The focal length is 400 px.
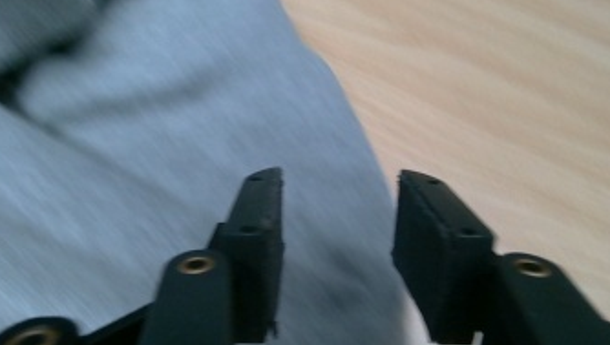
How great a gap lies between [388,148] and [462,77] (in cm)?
5.6

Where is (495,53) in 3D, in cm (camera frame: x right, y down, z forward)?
(9.2, -5.7, 19.1)

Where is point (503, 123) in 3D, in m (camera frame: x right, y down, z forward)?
(0.085, -0.021, 0.170)

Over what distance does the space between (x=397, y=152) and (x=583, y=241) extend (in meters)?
0.075

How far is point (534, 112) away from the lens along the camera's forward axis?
0.173 meters

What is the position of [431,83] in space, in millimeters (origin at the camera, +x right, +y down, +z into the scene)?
(57, -40, 180)

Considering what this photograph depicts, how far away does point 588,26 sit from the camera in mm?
204

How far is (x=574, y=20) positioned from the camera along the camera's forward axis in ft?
0.675

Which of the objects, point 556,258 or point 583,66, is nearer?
point 556,258

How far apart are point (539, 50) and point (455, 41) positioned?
0.041 m

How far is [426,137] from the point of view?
165 millimetres

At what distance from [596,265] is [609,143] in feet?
0.193

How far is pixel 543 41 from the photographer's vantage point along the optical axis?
197 millimetres

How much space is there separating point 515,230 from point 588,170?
0.151 ft

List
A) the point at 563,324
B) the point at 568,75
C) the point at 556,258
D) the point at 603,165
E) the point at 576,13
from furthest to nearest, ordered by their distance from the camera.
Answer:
the point at 576,13
the point at 568,75
the point at 603,165
the point at 556,258
the point at 563,324

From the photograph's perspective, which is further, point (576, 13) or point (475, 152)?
point (576, 13)

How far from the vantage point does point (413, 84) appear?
0.588 ft

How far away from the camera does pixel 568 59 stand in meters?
0.191

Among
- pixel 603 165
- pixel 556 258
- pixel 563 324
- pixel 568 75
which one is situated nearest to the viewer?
pixel 563 324

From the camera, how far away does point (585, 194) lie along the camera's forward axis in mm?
153

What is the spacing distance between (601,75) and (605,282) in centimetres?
10.4

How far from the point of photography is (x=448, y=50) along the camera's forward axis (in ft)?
0.628

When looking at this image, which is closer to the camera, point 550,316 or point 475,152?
point 550,316
